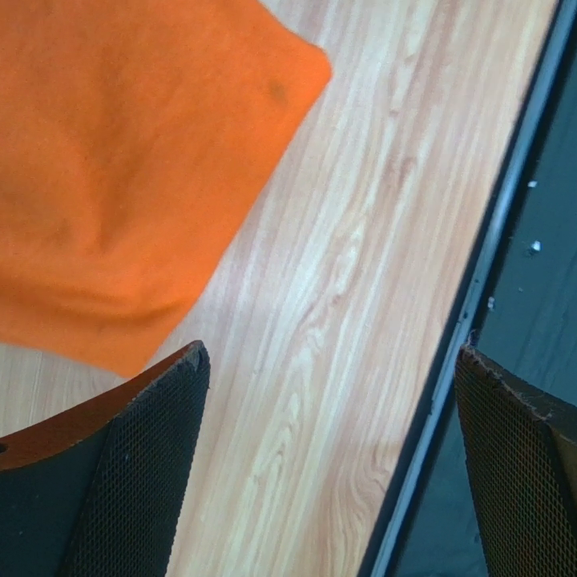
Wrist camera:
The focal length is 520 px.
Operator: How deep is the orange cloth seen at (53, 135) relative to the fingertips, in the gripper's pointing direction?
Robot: 7.7 centimeters
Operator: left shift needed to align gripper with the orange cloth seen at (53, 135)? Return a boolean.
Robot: true
